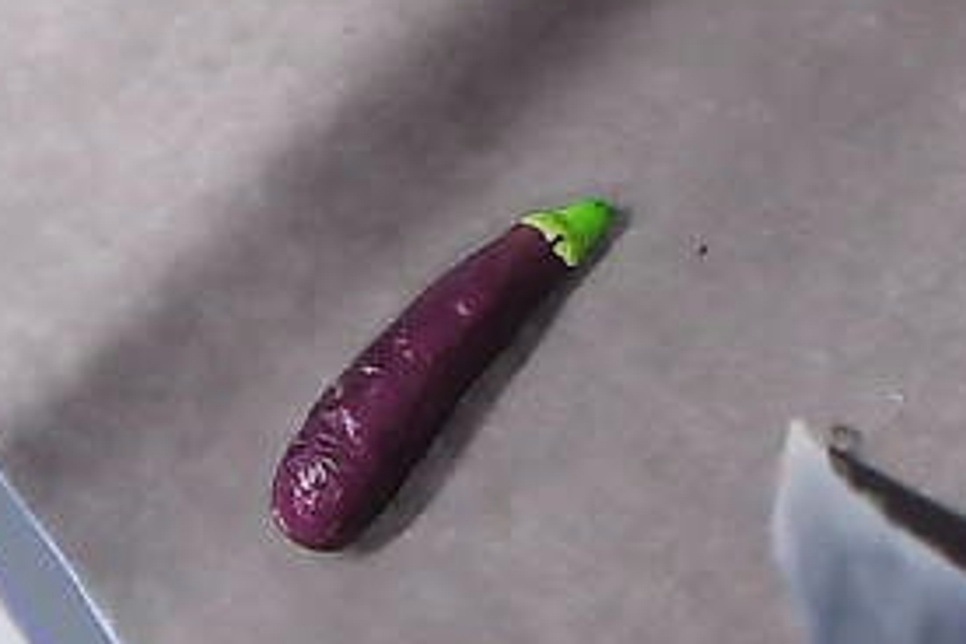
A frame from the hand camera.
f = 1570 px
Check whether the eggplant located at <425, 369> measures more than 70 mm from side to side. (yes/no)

No.

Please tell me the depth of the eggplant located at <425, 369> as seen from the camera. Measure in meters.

0.560 m.

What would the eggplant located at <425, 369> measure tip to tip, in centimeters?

15.7 cm.

